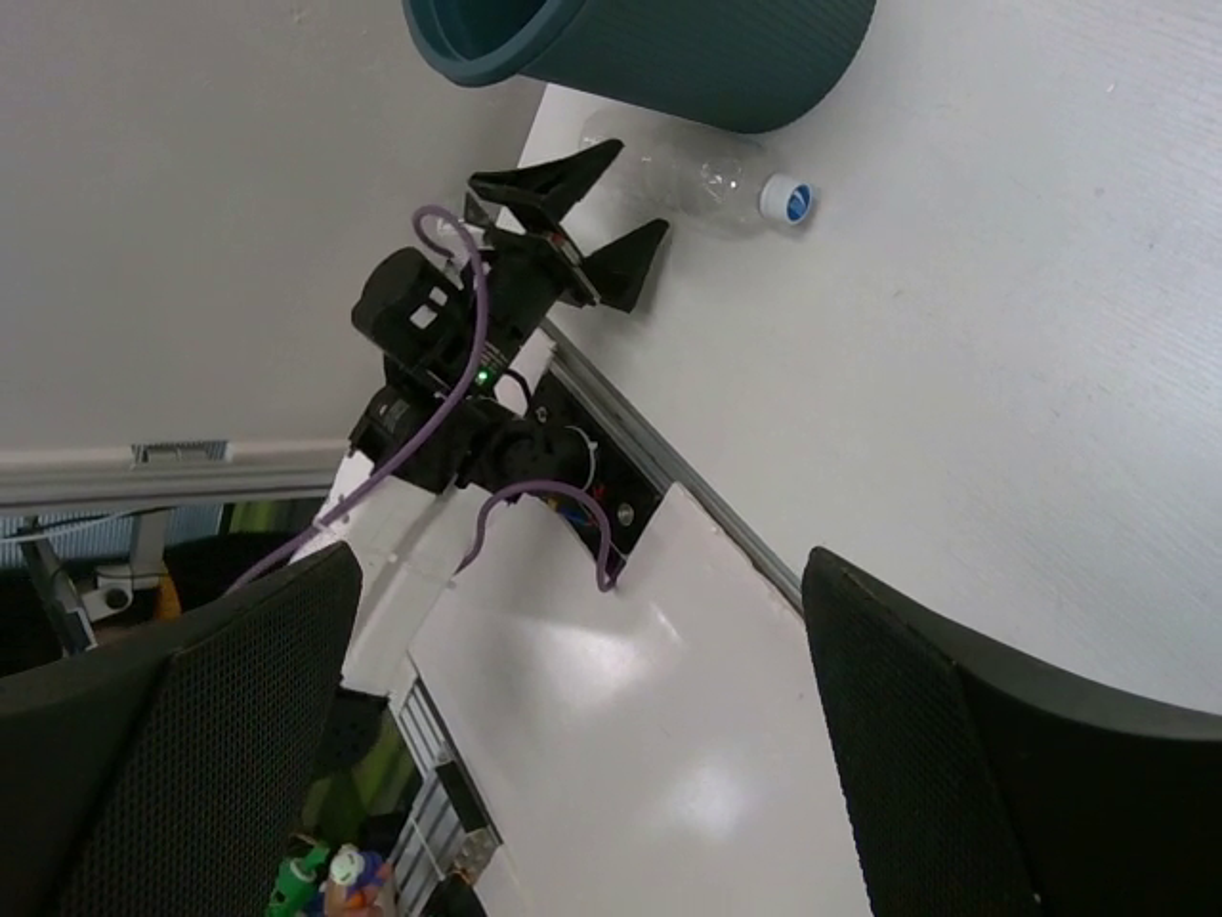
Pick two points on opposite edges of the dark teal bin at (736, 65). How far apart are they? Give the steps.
Actual size ≈ 27.5 cm
Opposite edges: (432, 65), (846, 65)
Size in pixels = 846 - 432 = 414 px
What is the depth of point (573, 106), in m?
0.73
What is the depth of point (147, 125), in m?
0.61
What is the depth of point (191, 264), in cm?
71.1
